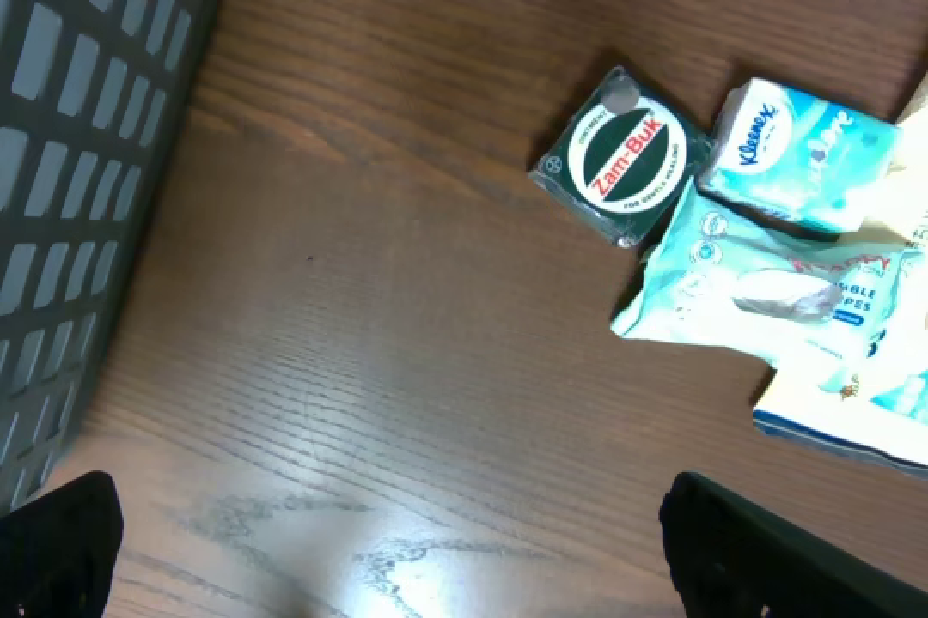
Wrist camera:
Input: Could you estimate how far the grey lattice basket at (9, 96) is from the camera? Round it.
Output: 15 cm
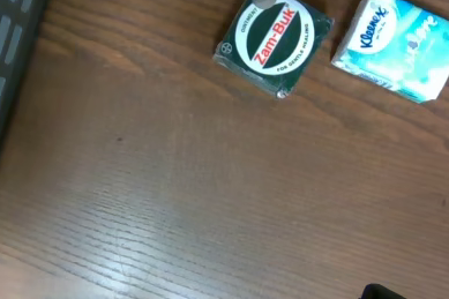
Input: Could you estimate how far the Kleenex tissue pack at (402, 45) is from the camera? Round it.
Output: 26 cm
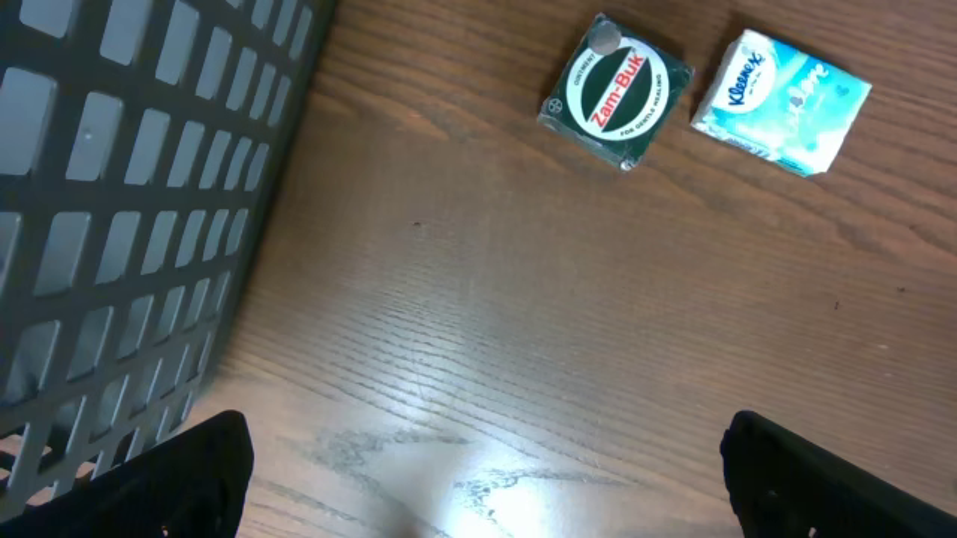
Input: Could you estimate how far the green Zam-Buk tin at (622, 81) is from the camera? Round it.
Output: 26 cm
